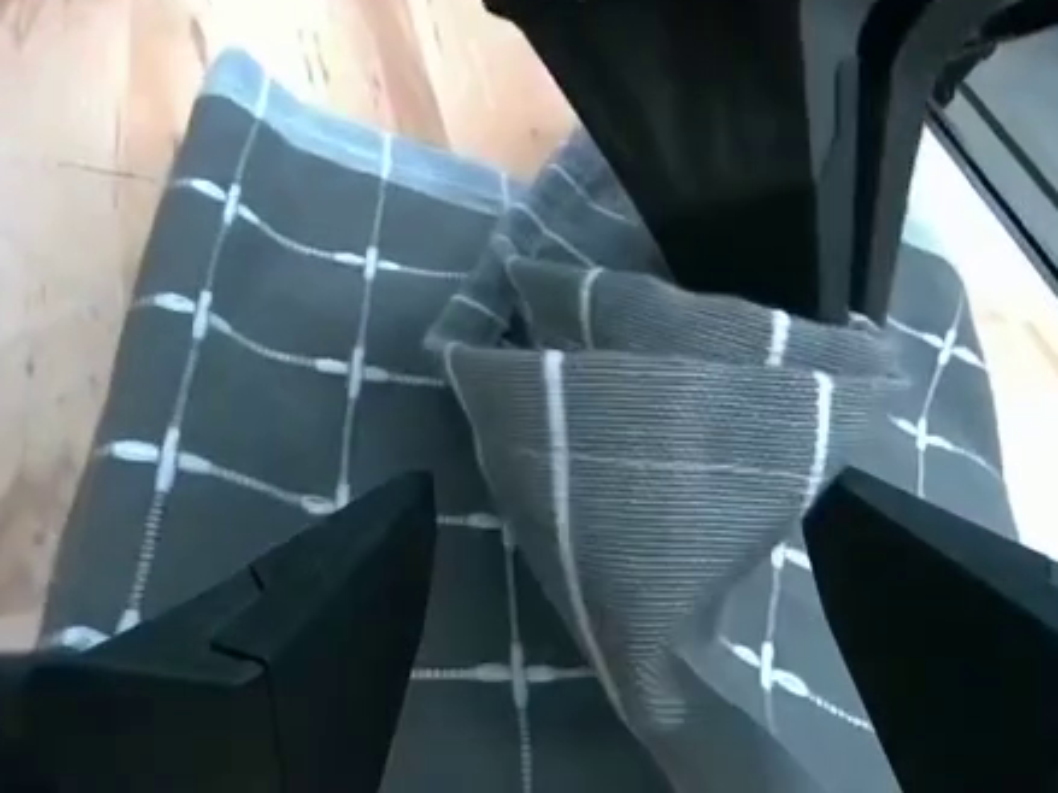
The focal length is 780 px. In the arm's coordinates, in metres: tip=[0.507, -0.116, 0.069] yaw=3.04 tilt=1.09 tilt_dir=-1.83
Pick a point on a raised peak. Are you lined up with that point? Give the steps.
Raised peak: pixel (661, 384)
Going straight down, the gripper lands at: (618, 504)
Gap right in the picture ≈ -0.002 m
Gap up in the picture ≈ 0.005 m
Picture right, in the arm's axes = (cos(yaw), sin(yaw)) = (cos(3.04), sin(3.04)) = (-0.995, 0.101)
Picture up, in the arm's axes = (-sin(yaw), cos(yaw)) = (-0.101, -0.995)
Move = gap right × picture right + gap up × picture up = -0.002 × (-0.995, 0.101) + 0.005 × (-0.101, -0.995) = (0.001, -0.005) m
Goal = tip + move = (0.507, -0.116) + (0.001, -0.005) = (0.508, -0.121) m
Length of the move = √(0.001² + (-0.005)²) = 0.005 m
Lined up (within 0.02 m)? 0.005 < 0.02, so yes
